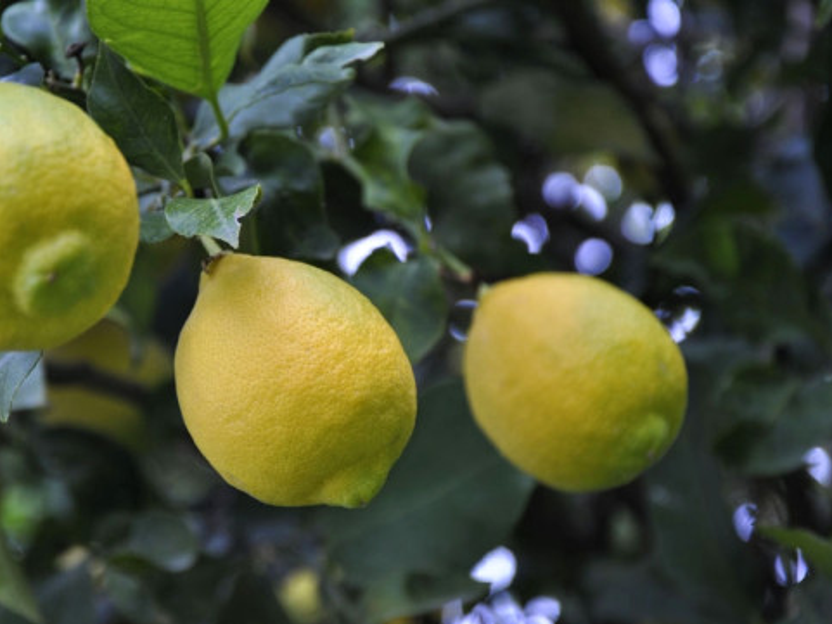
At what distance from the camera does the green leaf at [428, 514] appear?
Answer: 62.3 centimetres
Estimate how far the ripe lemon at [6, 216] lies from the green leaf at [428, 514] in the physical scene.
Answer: 24.6 centimetres
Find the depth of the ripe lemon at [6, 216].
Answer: 42.6 centimetres
